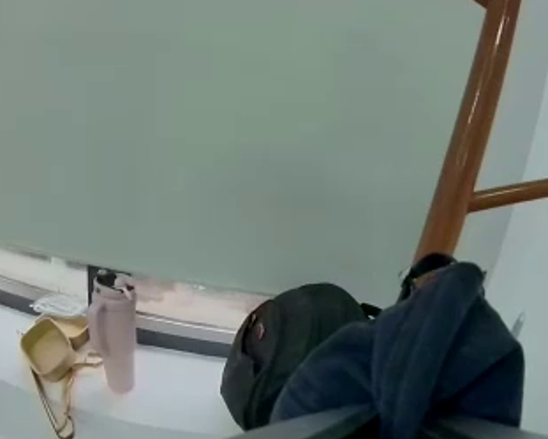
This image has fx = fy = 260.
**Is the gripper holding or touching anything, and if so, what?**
It appears to be touching or holding the dark navy fabric at the bottom of the view.

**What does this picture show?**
A pink tumbler with a handle, a small beige bag with a strap, a dark backpack-like bag and a bundle of navy fabric sit on or near a white ledge below a pale green-grey blind, with a brown pole on the right.

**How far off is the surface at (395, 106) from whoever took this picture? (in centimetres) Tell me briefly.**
Relative to the camera, the surface at (395, 106) sits at a depth of 61.0 cm.

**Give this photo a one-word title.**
Belongings

